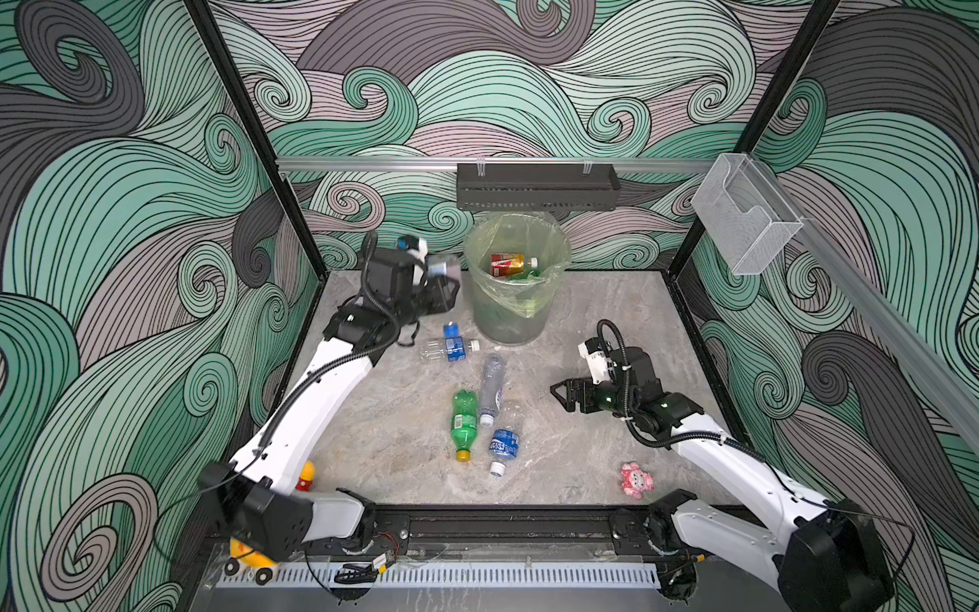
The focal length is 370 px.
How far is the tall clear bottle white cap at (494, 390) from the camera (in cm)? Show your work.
Opposite edges: (489, 425), (498, 354)
Physical span ≈ 18.9 cm
Span in the image = sqrt((498 - 489)^2 + (425 - 354)^2) = 72 px
Distance = focal length * physical span / span in the image = 370 * 18.9 / 72 = 97.1 cm
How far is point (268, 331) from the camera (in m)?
0.985
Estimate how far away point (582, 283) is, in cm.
121.0
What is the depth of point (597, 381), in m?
0.734
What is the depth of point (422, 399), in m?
0.948
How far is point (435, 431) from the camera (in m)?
0.890
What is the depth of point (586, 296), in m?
1.169
